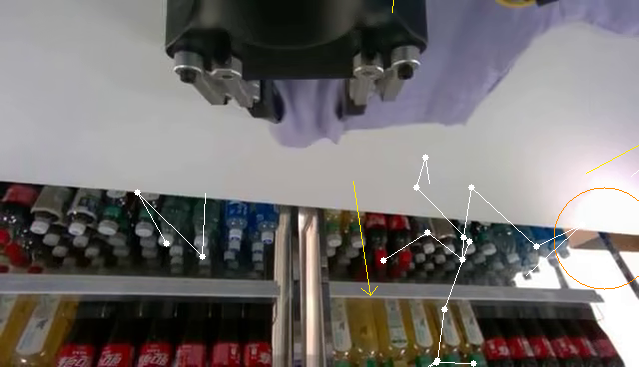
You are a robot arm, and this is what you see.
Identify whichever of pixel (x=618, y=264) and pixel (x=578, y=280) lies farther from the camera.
Pixel (x=578, y=280).
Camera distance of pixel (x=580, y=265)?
~1.92 meters.
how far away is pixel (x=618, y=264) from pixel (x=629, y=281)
~0.05 meters.
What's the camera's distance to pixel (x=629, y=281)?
~0.97 meters.
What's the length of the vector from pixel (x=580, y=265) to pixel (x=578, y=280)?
~0.09 meters.
